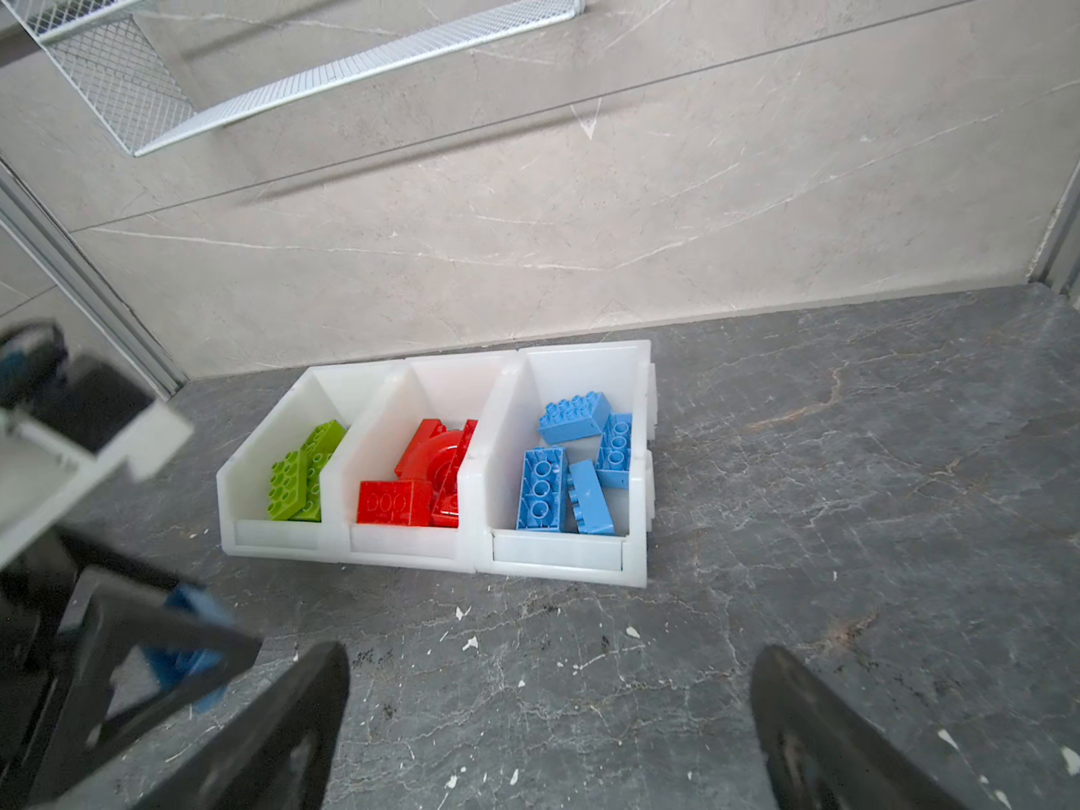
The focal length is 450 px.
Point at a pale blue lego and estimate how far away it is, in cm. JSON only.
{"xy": [576, 417], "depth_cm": 39.3}
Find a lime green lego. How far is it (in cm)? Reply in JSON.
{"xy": [288, 484], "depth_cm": 39.9}
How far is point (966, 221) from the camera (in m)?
0.453
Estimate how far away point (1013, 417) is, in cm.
34.4
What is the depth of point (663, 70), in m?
0.417
